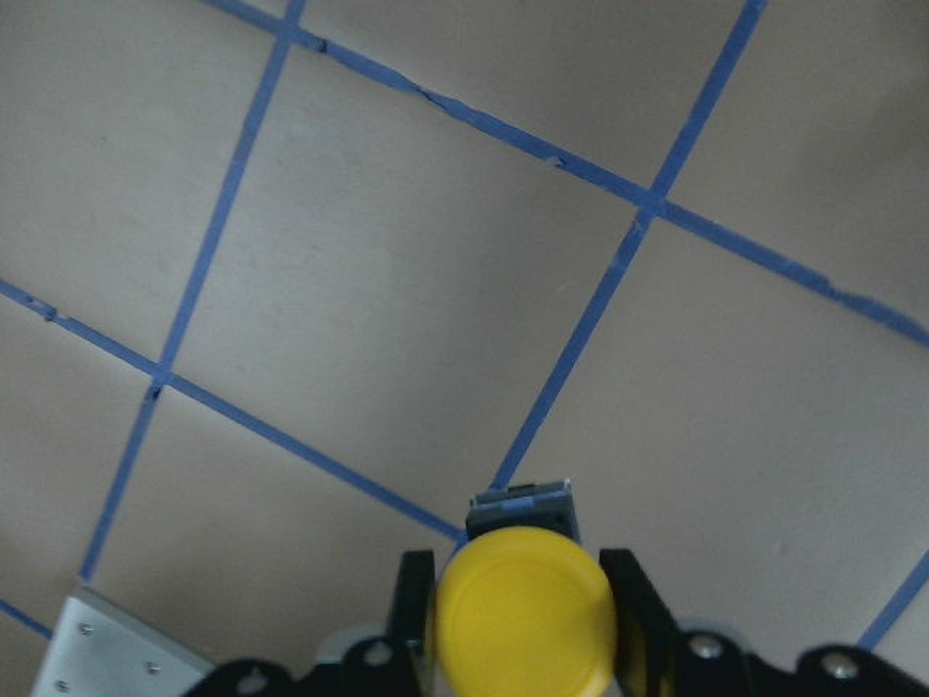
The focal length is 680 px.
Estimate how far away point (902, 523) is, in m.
0.386
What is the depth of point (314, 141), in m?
0.410
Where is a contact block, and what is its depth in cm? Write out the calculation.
Location: (518, 508)
Endpoints: (468, 511), (575, 511)
Apparent span = 575 - 468 = 107 px
Physical span ≈ 3.1 cm
Depth = focal length * physical span / apparent span = 680 * 3.1 / 107 = 19.7 cm
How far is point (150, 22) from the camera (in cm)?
41.6
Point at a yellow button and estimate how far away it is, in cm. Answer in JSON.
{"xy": [524, 617], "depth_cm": 13.9}
